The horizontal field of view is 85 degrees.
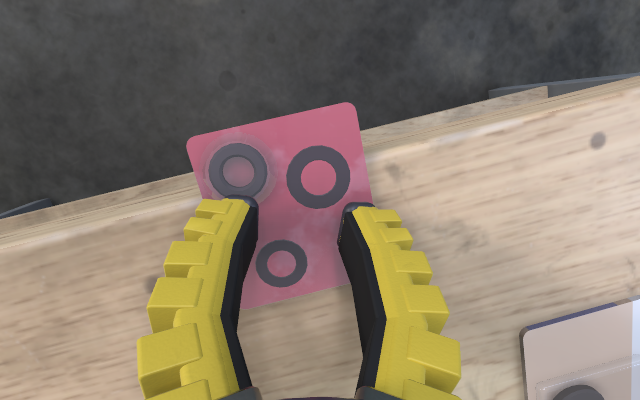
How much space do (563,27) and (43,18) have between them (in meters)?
1.43

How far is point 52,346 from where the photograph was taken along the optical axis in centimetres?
14.6

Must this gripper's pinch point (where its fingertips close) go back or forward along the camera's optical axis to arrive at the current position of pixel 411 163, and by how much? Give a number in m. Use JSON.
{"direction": "forward", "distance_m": 0.023}

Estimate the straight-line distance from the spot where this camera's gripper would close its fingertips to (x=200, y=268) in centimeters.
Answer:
3.7

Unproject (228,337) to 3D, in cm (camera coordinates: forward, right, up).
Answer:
(7.9, -2.1, -3.1)

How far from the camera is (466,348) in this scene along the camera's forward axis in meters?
0.17

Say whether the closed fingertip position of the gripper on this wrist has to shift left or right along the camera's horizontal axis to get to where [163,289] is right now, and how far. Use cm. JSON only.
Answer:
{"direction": "left", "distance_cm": 3.2}

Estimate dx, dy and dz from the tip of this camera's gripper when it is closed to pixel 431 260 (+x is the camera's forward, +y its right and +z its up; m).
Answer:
(0.035, 0.057, -0.011)

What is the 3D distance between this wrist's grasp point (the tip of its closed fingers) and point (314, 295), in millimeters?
42

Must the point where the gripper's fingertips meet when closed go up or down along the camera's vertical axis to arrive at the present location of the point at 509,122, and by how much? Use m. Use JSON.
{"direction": "up", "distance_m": 0.049}

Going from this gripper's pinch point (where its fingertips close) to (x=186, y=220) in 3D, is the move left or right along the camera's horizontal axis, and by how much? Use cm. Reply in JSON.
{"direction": "left", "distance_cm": 4.7}

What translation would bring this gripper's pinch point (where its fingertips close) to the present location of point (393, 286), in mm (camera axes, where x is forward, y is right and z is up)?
(-25, 27, -7)

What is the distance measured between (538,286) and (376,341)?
0.406 feet

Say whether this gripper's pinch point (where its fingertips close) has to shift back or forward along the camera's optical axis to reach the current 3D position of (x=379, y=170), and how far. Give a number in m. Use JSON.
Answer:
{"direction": "forward", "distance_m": 0.022}

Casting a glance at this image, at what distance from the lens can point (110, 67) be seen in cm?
92.4

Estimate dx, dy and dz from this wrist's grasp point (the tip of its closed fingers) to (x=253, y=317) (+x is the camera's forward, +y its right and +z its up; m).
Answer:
(0.032, -0.022, -0.035)

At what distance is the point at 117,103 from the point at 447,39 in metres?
0.94

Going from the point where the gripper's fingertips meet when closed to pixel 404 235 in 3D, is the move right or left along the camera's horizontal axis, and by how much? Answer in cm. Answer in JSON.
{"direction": "right", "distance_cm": 3.5}

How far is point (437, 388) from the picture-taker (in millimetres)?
80

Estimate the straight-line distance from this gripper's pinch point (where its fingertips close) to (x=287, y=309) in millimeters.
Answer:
47
